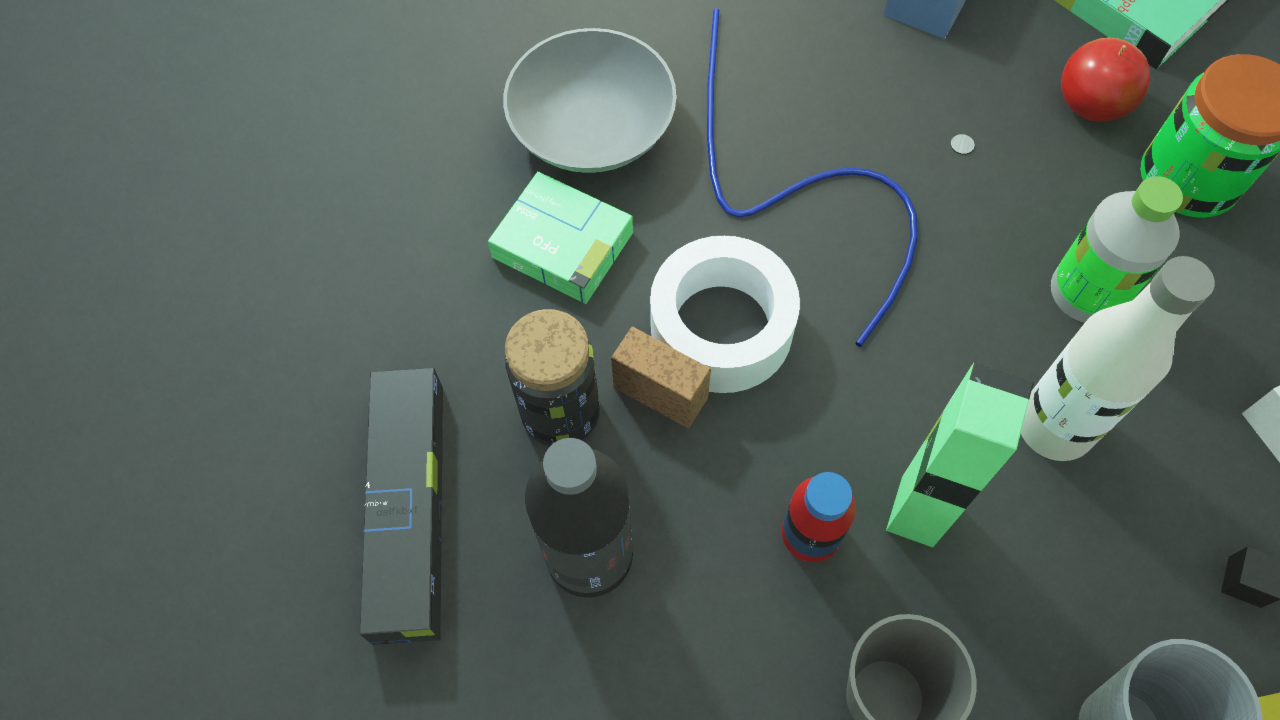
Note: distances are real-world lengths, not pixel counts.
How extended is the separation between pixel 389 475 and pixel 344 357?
0.435 ft

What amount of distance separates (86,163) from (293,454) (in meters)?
0.349

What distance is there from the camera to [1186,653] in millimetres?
680

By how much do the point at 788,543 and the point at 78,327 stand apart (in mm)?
596

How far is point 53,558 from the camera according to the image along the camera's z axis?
32.12 inches

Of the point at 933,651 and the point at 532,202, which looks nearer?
the point at 933,651

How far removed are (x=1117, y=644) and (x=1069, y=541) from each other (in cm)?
7.8

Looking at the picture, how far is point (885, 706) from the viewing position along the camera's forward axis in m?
0.759

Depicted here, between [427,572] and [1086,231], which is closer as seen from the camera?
[427,572]

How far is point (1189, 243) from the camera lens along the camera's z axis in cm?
91.4

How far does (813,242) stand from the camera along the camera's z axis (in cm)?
92.0

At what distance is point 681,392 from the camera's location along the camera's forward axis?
0.802m

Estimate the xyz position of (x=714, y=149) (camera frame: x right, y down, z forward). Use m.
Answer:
(0.065, -0.183, 0.956)

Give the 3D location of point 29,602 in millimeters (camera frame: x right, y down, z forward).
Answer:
(-446, 177, 802)

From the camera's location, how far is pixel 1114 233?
795 mm

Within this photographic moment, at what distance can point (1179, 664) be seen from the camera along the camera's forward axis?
0.696 metres

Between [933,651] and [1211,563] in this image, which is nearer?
[933,651]
